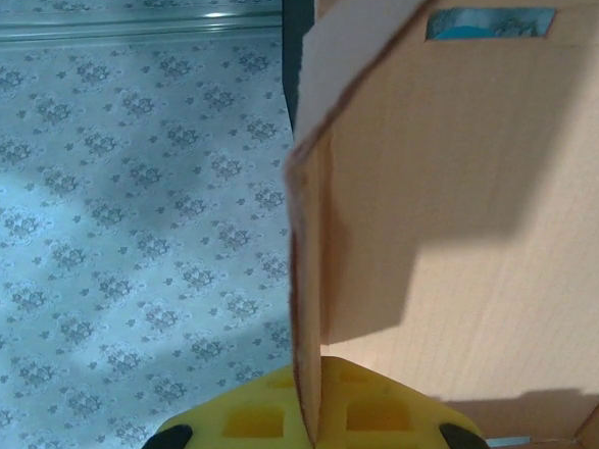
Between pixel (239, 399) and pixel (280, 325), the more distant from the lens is pixel (280, 325).
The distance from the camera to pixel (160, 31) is 25.5 in.
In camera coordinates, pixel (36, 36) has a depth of 24.8 in.
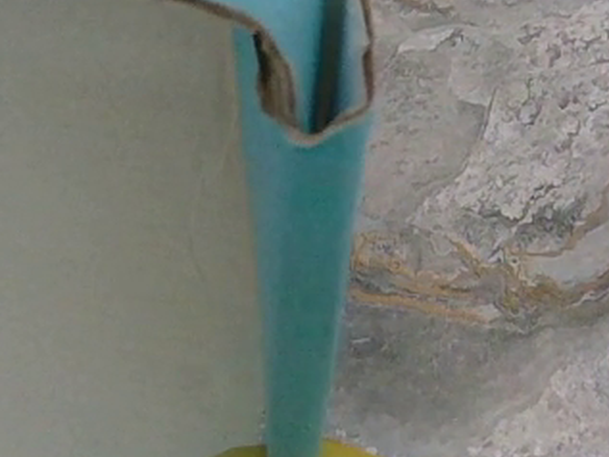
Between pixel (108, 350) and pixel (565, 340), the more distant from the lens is pixel (565, 340).
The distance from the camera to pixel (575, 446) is 7.2 in.
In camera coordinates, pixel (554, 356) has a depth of 7.2 in.
